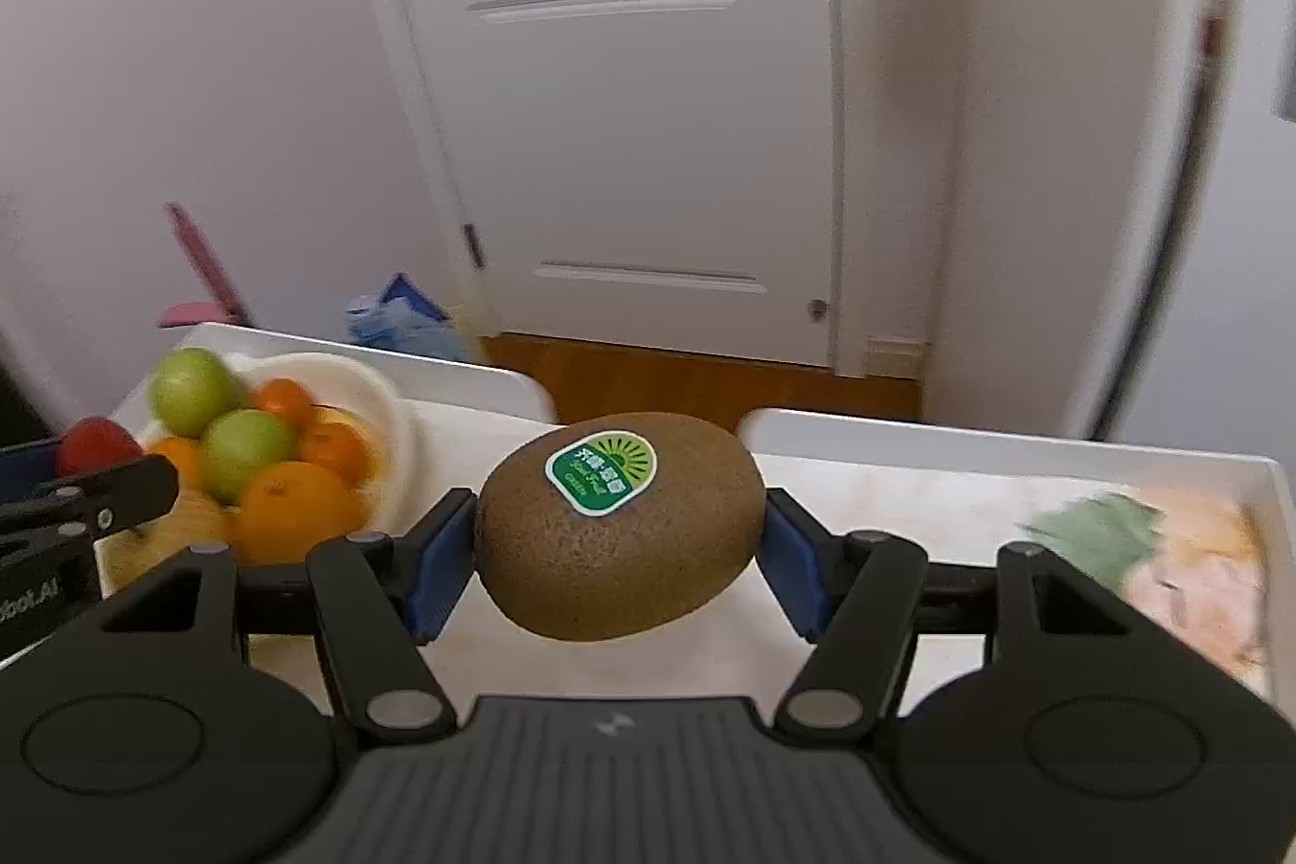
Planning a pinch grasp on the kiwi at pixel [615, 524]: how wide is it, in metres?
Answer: Approx. 0.054m
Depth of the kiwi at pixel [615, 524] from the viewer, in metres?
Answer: Approx. 0.116m
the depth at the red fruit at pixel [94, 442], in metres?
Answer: Approx. 0.169m
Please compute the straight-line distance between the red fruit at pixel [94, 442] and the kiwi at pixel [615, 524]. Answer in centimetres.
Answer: Approx. 16.3cm
